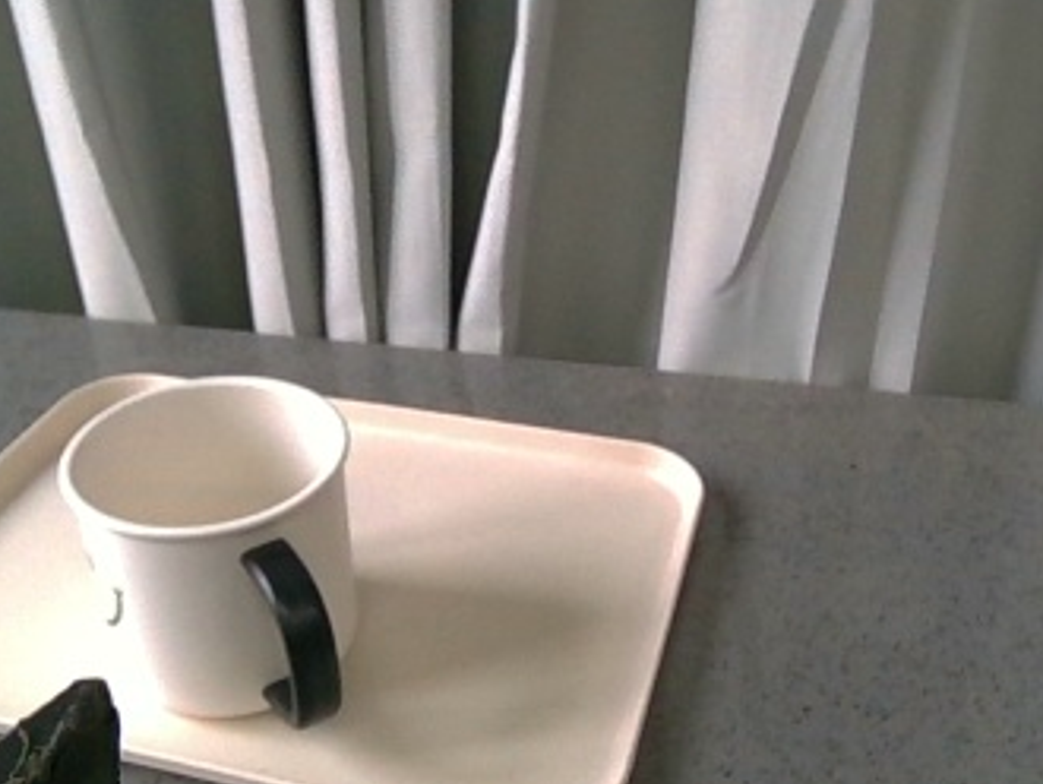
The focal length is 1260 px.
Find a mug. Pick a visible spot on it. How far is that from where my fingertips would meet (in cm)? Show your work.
Where the fingertips would meet: at (637, 724), depth ≈ 10.0 cm
Mug: at (203, 488), depth ≈ 46.7 cm
Forward = object depth − fingertip depth = 46.7 − 10.0 = 36.7 cm
Right of the fingertips ≈ -13.2 cm
Down from the fingertips ≈ -0.5 cm
Total distance = √(forward² + right² + down²) = √(36.7² + (-13.2)² + (-0.5)²) = 39.0 cm
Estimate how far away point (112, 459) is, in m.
0.434
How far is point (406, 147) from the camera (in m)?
0.601
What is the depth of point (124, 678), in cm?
45.1
